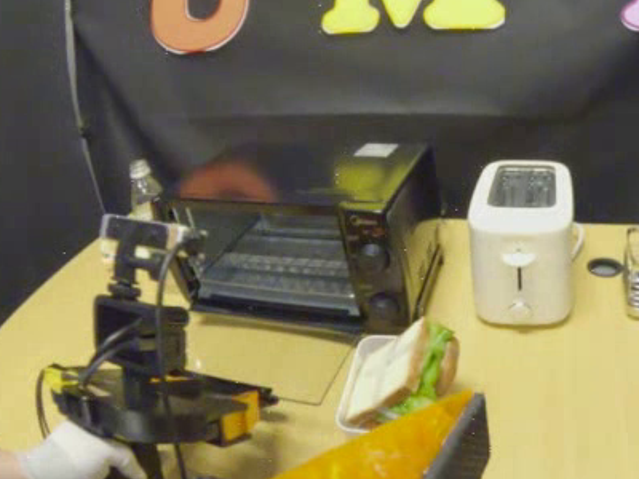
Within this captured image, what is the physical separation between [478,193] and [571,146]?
1.134 feet

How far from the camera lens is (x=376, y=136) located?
1.015m

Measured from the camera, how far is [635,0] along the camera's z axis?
26.55 inches

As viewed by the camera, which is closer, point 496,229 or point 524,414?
point 524,414

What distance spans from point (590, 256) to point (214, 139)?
0.887 m

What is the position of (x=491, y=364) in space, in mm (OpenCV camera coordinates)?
(197, 175, 581)

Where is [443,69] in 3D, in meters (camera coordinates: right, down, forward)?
(0.215, -0.362, 0.900)

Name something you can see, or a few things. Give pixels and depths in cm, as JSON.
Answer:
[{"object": "oven", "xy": [317, 238], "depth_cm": 82.9}]

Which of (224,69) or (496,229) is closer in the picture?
(496,229)

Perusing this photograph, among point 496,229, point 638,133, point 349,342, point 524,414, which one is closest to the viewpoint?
point 524,414

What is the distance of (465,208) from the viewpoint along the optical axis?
99.5cm

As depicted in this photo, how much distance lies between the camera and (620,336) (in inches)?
21.68

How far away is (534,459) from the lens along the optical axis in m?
0.438

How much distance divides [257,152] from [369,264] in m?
0.364

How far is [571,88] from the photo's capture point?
0.802 metres

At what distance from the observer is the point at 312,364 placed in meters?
0.646

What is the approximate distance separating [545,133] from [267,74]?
614 millimetres

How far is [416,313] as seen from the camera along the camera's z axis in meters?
0.662
